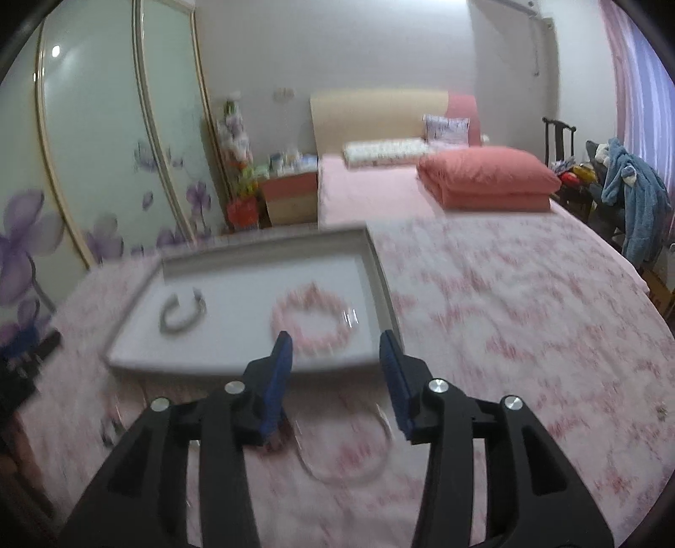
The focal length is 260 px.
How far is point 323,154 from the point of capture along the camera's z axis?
6.570 feet

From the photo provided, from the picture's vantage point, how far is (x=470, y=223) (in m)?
0.385

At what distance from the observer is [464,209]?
1.077 meters

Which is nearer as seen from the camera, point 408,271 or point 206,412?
point 206,412

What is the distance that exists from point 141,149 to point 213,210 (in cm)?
91.4

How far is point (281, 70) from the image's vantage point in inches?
62.87

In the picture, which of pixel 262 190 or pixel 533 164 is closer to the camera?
pixel 533 164

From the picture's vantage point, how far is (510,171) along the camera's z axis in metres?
0.940

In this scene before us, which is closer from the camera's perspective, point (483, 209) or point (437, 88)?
point (483, 209)

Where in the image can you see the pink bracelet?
[314, 323]

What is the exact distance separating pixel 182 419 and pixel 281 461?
125 millimetres

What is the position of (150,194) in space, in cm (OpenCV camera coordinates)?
(-106.2, -46.1, 115.4)

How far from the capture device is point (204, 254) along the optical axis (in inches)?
13.76

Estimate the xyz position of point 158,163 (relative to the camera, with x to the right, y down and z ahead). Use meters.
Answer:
(-1.080, -0.676, 1.194)

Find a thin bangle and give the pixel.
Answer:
(346,447)

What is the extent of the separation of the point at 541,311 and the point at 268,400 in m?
0.289

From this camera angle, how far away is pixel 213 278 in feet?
1.127

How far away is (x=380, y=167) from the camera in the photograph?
1.656 metres

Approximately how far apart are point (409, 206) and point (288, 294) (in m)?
1.027
